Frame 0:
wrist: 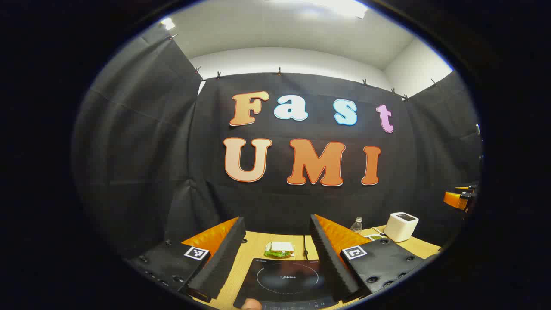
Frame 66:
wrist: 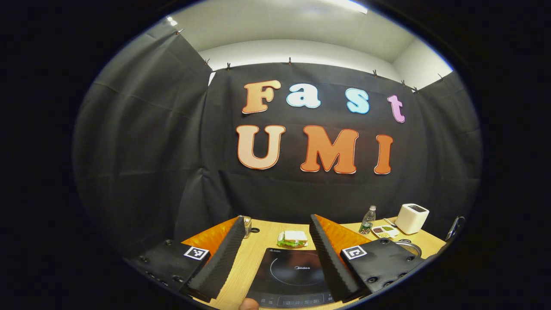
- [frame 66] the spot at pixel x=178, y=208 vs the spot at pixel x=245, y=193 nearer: spot at pixel x=178, y=208
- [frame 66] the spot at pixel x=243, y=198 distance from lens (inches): 34.3
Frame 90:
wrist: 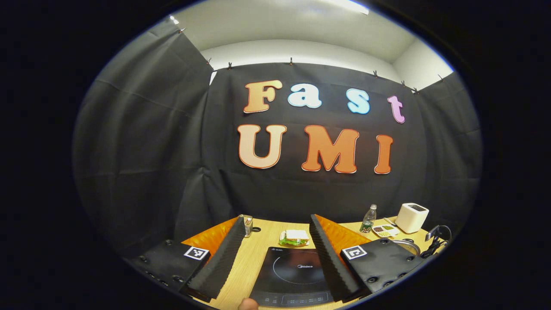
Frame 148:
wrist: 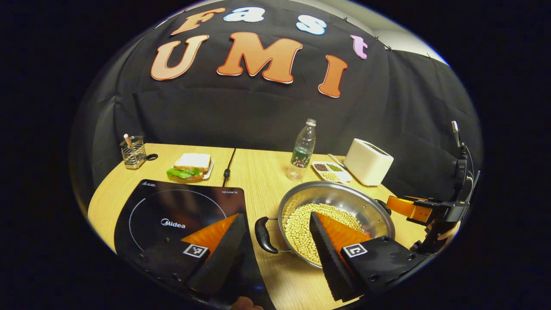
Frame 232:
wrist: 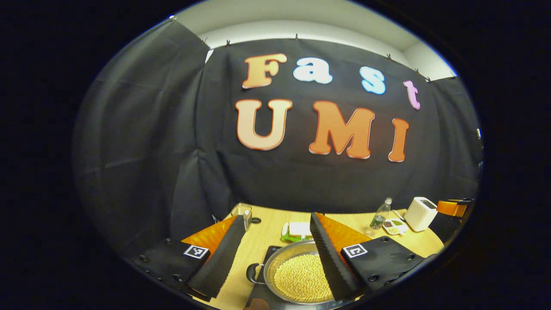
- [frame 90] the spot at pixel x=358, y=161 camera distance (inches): 29.1
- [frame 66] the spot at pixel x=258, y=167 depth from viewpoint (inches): 33.9
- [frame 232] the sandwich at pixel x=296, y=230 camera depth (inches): 19.0
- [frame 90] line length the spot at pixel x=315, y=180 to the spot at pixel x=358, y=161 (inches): 11.8
